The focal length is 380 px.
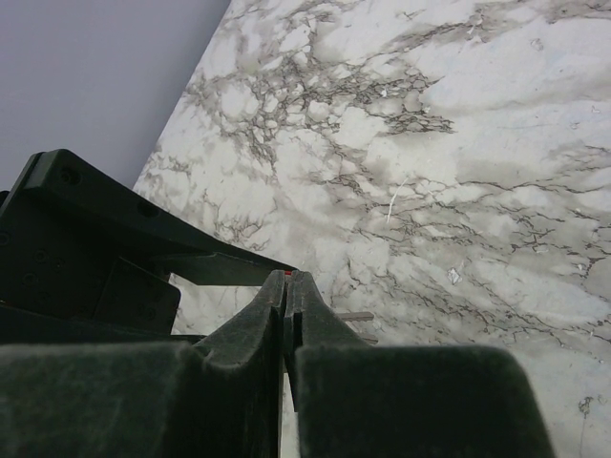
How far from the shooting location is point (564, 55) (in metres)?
0.258

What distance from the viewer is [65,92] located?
23.90 inches

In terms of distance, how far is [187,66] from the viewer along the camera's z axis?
0.703 metres

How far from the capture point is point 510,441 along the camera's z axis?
1.16 inches

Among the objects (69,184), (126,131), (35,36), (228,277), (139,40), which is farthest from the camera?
(126,131)

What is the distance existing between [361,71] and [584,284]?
0.284 metres

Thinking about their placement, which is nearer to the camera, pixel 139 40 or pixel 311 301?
pixel 311 301

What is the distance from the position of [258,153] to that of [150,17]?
38.2 cm

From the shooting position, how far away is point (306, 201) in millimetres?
380

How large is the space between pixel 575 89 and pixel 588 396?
19.1 centimetres

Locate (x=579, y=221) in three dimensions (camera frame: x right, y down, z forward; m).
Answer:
(0.162, -0.005, 0.222)

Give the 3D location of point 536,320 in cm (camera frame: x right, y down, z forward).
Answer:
(13.5, 5.3, 22.0)

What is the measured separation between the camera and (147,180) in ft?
2.175

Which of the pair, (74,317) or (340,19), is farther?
(340,19)

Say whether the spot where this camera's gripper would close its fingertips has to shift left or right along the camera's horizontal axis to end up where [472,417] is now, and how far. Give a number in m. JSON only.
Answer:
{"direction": "right", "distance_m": 0.020}

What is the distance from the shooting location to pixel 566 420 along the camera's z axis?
0.646ft

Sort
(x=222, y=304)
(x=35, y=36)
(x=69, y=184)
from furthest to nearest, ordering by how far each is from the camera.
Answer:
(x=35, y=36)
(x=222, y=304)
(x=69, y=184)

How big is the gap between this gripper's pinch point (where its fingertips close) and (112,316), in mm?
91

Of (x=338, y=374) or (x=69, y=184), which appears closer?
(x=338, y=374)

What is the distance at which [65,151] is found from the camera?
0.149m

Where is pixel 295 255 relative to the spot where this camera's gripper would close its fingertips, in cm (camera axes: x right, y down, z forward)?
(-0.5, 0.6, 21.7)

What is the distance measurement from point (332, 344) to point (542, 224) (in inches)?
8.40

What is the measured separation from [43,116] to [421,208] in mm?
626

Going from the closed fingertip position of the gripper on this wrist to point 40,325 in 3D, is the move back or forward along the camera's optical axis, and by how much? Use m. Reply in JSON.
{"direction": "back", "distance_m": 0.018}

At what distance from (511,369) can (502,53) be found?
12.80 inches

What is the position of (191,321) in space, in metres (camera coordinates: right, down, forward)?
(-0.137, 0.107, 0.444)

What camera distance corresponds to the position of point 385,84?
36.1 centimetres
